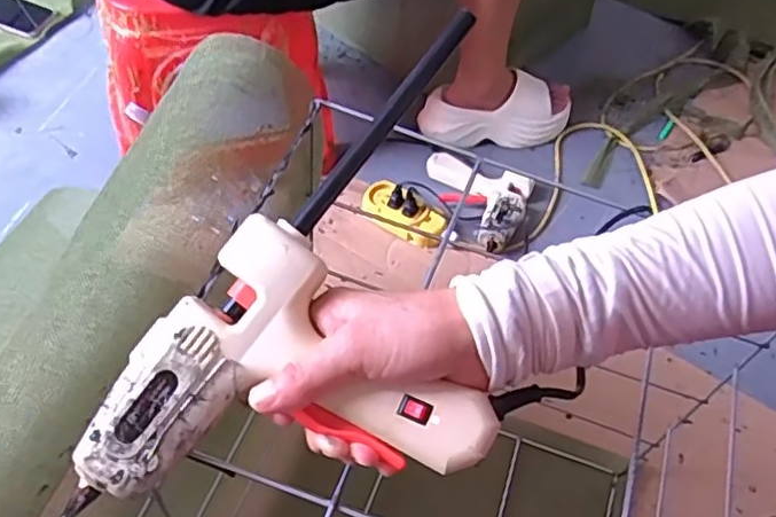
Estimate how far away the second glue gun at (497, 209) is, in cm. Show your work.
Edge pixels: (426, 164), (531, 194)
Real span ≈ 16.3 cm
Apparent span = sqrt((531 - 426)^2 + (194 - 164)^2) = 109 px
Focal length ≈ 690 px
Distance from the camera = focal length * real span / apparent span = 690 * 16.3 / 109 = 103.2 cm
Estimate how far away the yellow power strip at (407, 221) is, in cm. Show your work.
Edge pixels: (363, 193), (443, 233)
Real span ≈ 12.9 cm
Apparent span = sqrt((443 - 363)^2 + (233 - 193)^2) = 89 px
Distance from the camera = focal length * real span / apparent span = 690 * 12.9 / 89 = 100.0 cm
